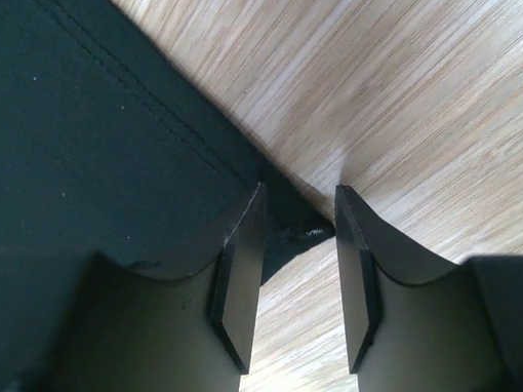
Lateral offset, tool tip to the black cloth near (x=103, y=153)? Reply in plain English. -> About 3.3 inches to the left.
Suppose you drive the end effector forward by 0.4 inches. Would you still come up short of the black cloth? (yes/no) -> yes
